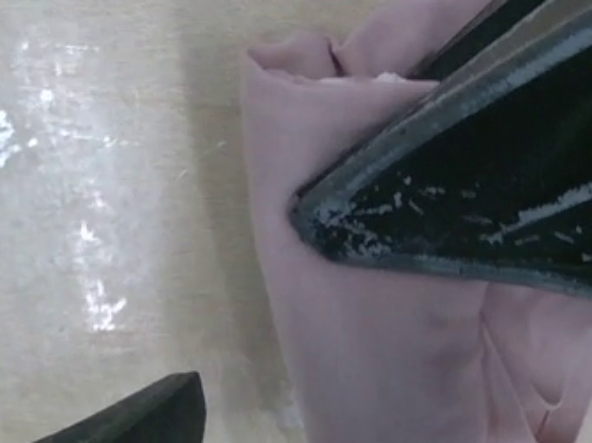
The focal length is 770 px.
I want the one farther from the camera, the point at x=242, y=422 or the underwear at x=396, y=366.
point at x=242, y=422

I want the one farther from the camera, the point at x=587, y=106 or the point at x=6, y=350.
point at x=6, y=350

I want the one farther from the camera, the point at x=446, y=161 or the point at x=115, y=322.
point at x=115, y=322

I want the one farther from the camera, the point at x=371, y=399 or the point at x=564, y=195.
point at x=371, y=399

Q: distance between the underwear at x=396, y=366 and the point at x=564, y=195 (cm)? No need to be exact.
5

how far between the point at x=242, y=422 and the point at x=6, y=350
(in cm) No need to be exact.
5

